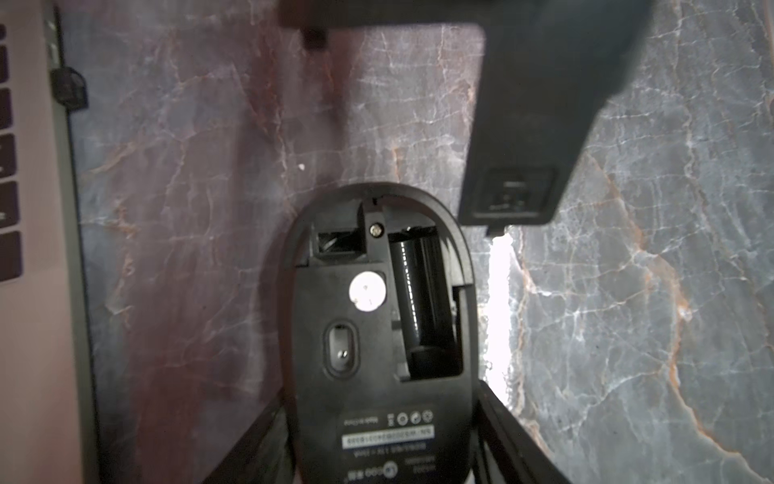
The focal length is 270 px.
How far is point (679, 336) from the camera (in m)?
0.112
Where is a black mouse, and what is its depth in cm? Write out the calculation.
Location: (377, 335)
Opposite edges: (279, 333), (477, 333)
Size in pixels = 477 − 279 = 198 px
Physical size ≈ 5.6 cm
Distance from the camera = focal length × physical size ÷ size in pixels = 270 × 5.6 ÷ 198 = 7.6 cm
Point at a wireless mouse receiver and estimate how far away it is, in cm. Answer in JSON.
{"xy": [67, 90], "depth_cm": 10.9}
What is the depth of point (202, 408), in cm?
10.1
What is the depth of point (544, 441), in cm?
10.4
